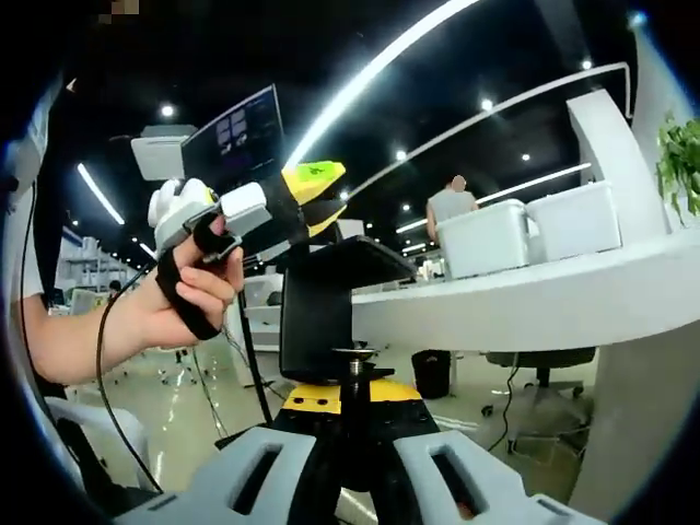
Not the pixel distance, the real one: how far is the clamp fixture at (328, 301) from the long white desk at (525, 301)?
(a) 0.03 metres
(b) 0.10 metres
(c) 0.05 metres
(d) 0.18 metres
=> b
Could you estimate how much farther the clamp fixture at (328, 301) is from the camera than the long white desk at (525, 301)?
(a) 0.06 metres
(b) 0.03 metres
(c) 0.01 metres
(d) 0.14 metres
=> a
How far away from the viewer does the threaded screw at (354, 377) sit?
(a) 0.10 metres
(b) 0.02 metres
(c) 0.05 metres
(d) 0.01 metres
=> a
Tell me how far it is between the point at (336, 98) and the threaded screw at (354, 377).
(a) 4.23 metres
(b) 2.52 metres
=> b
Of the point at (336, 98) and the point at (411, 223), which lies nearer to the camera?
(a) the point at (336, 98)
(b) the point at (411, 223)
=> a
Between the point at (265, 79) and the point at (426, 171), which is further from where the shot was taken?
(a) the point at (265, 79)
(b) the point at (426, 171)
=> b
The point at (387, 362) or the point at (478, 233), farther from camera?
(a) the point at (478, 233)
(b) the point at (387, 362)
=> b
